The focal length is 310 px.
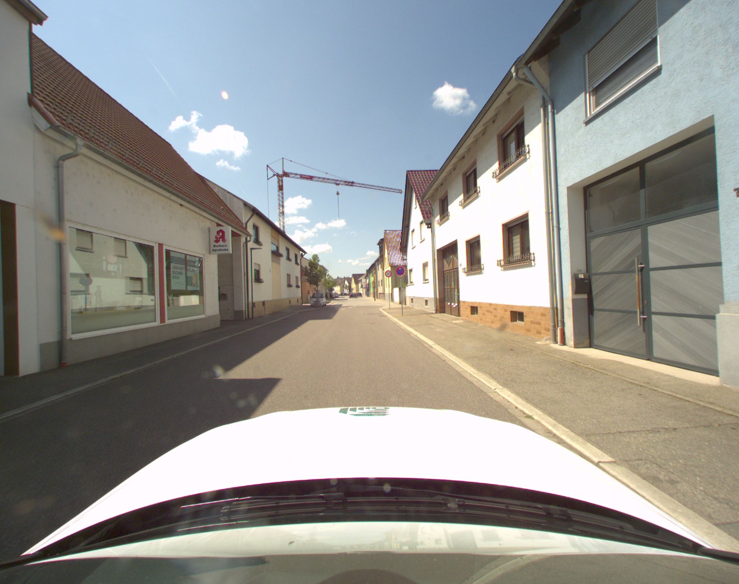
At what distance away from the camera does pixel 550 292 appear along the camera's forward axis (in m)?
7.56

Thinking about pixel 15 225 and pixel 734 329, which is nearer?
pixel 734 329

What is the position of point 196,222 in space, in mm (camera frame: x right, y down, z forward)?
(-7422, -2935, 12975)

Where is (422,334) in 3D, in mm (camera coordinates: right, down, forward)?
(1810, 1445, 10705)

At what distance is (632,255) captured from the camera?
591 cm

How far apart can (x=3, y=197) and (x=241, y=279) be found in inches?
502

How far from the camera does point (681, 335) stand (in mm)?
5101

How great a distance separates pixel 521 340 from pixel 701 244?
13.9 feet

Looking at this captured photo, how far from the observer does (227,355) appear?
7.99m

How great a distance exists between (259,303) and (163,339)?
438 inches

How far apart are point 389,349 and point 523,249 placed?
5022 mm

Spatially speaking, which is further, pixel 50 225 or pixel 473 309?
pixel 473 309

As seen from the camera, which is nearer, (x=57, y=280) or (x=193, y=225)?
(x=57, y=280)

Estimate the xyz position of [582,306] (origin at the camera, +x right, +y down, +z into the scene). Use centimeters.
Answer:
(475, 32, 708)

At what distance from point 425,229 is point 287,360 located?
1538 cm

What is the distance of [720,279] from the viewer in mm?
4291

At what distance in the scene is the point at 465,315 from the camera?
1370cm

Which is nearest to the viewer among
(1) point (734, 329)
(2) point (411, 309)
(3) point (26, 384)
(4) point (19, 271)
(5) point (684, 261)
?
(1) point (734, 329)

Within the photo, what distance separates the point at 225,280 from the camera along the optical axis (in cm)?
1866

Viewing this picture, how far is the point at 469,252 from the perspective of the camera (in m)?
13.4

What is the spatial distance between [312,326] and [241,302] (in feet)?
21.7

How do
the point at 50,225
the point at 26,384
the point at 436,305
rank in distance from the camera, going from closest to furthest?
the point at 26,384, the point at 50,225, the point at 436,305

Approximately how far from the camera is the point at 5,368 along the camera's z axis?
19.4ft
